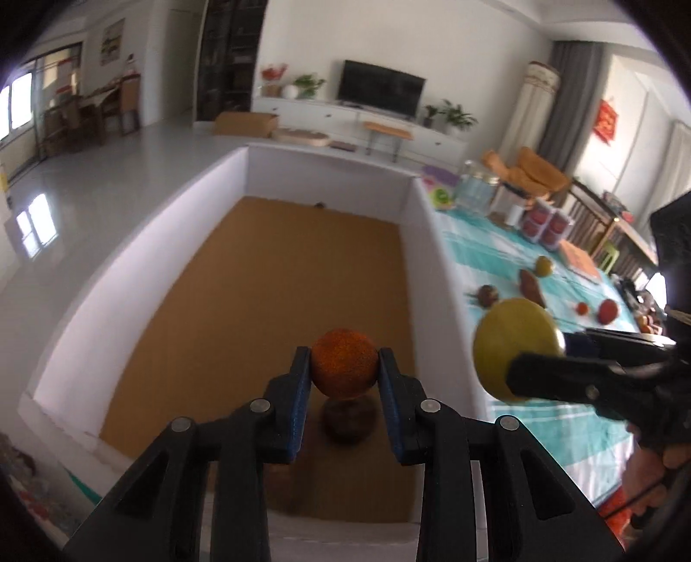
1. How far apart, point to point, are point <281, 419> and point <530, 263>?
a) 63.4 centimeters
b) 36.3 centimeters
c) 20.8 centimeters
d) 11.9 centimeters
a)
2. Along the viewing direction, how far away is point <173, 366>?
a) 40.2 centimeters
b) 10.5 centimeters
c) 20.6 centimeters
c)
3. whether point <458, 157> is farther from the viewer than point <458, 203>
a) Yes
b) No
a)
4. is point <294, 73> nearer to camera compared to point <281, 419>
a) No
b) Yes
a)
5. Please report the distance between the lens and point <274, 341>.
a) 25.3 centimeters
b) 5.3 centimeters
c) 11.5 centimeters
a)
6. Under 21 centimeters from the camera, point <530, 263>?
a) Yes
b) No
b)
